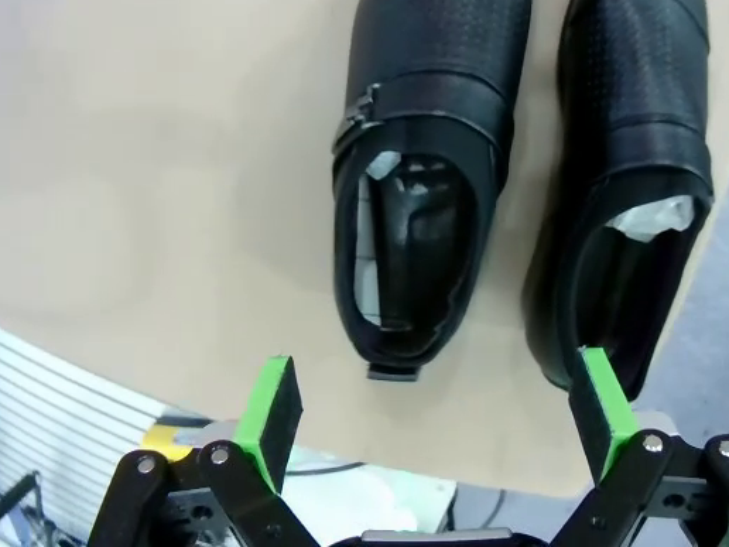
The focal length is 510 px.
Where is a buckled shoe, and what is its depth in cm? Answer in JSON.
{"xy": [425, 123], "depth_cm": 19.7}
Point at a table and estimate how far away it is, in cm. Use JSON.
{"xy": [147, 81], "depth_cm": 28.4}
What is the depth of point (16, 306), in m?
0.33
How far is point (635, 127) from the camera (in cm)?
21.1
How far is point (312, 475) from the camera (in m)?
0.49
